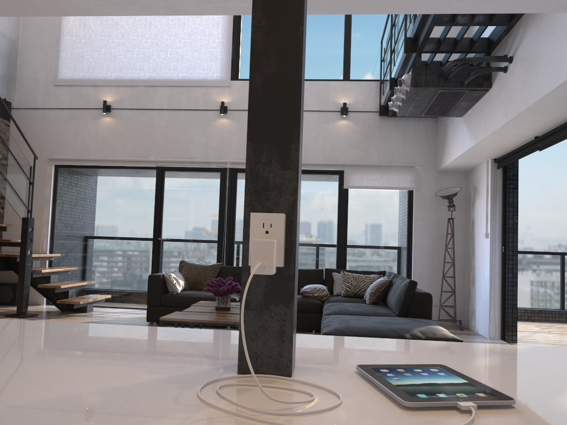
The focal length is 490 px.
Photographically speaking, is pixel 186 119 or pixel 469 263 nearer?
pixel 469 263

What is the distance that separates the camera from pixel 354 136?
6806 millimetres

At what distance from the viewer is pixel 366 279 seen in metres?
5.86

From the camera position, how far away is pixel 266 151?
0.92m

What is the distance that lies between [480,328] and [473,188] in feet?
5.74

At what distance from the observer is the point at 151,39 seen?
23.4ft

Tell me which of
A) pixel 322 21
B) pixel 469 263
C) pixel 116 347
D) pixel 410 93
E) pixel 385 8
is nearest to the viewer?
pixel 116 347

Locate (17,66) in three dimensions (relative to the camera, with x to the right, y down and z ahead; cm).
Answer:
(-395, -228, 729)

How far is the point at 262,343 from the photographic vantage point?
0.90m

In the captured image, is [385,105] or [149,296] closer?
[149,296]

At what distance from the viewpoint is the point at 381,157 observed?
22.2 ft

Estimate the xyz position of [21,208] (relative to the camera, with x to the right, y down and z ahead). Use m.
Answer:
(-3.22, -0.14, 6.04)

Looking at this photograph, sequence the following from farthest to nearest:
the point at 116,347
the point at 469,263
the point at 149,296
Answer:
the point at 469,263
the point at 149,296
the point at 116,347

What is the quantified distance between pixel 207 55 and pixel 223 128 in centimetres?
109

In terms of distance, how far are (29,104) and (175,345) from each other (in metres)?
7.33

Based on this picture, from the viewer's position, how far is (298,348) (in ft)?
3.77

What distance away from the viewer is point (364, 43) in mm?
6941

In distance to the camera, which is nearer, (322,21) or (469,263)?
(469,263)

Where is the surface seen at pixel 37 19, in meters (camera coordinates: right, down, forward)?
(-3.67, -3.00, 7.32)

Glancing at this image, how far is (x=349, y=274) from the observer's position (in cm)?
593

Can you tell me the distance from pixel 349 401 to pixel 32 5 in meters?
2.84

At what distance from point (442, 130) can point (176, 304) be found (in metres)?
4.00

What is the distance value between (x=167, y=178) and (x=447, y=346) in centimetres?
628
